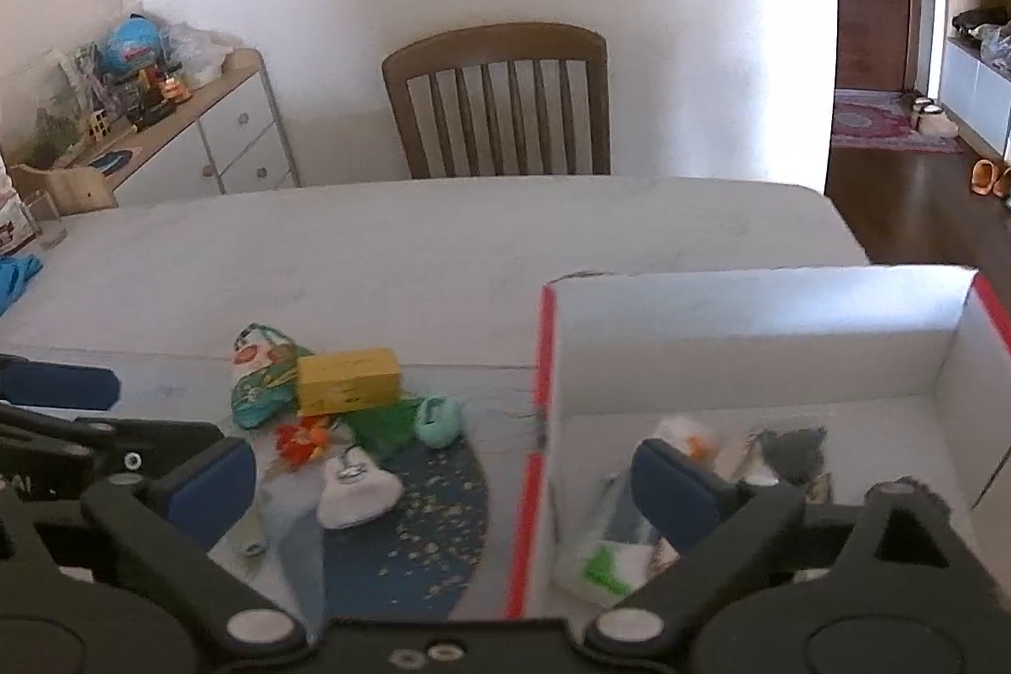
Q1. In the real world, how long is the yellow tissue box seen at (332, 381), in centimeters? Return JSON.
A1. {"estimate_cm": 7.0}

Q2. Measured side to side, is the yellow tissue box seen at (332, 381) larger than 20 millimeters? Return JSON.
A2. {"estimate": true}

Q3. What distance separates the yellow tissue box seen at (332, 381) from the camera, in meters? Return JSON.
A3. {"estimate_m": 0.411}

